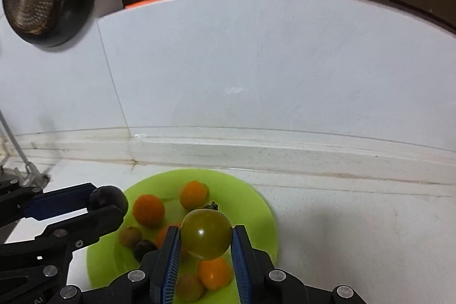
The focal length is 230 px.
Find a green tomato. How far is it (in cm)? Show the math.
Pixel: (205, 232)
Edges: (180, 234), (231, 234)
Span in the image = 231 - 180 = 51 px
True span ~ 2.4 cm
Depth = focal length * true span / span in the image = 230 * 2.4 / 51 = 10.8 cm
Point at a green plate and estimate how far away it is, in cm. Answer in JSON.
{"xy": [110, 259], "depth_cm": 23.1}
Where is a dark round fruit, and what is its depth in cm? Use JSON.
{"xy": [108, 196], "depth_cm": 14.8}
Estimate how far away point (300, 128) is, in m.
0.29
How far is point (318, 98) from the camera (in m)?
0.25
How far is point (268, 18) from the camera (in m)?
0.20
